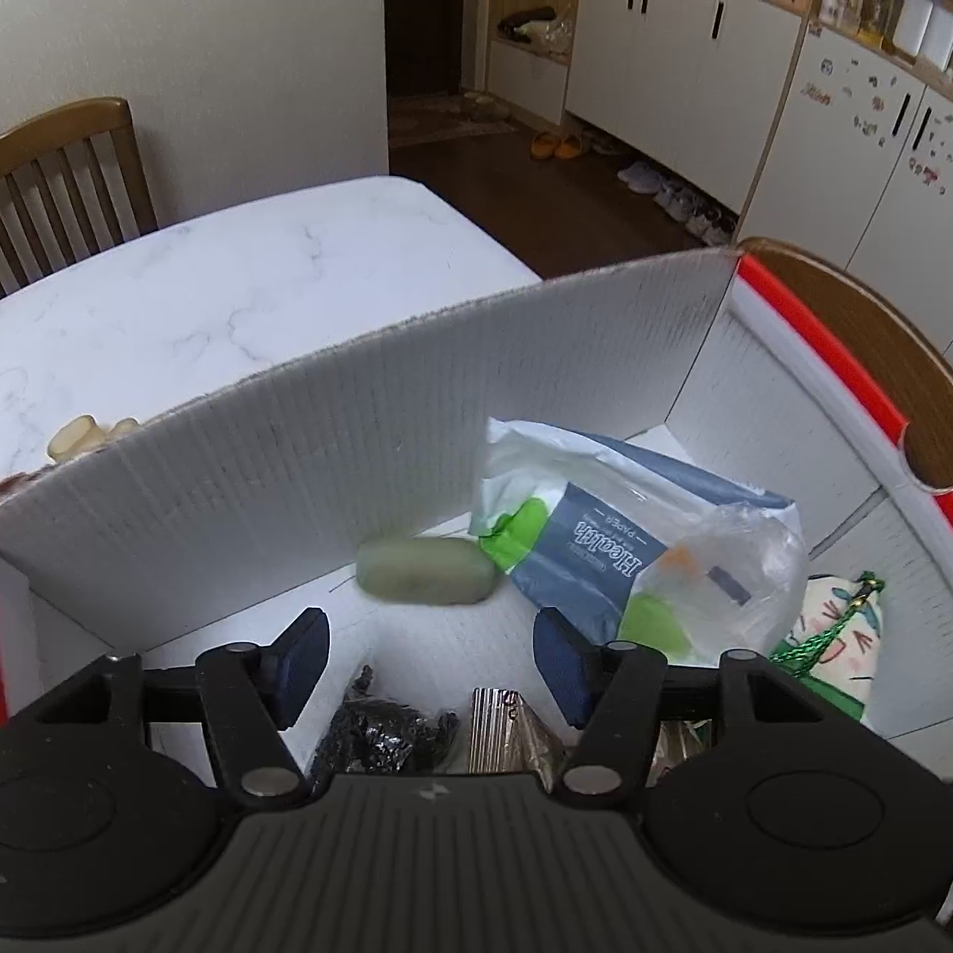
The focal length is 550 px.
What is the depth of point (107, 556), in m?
0.14
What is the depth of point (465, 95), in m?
2.27
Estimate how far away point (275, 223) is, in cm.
36.4
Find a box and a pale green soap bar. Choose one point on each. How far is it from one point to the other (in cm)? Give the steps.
Box: at (199, 531), depth: about 16.0 cm
Pale green soap bar: at (427, 570), depth: about 20.1 cm
Difference across the image: about 7.2 cm
Depth difference = 20.1 - 16.0 = 4.1 cm
Distance = sqrt(difference across the image^2 + depth difference^2) = sqrt(7.2^2 + 4.1^2) = 8.3 cm
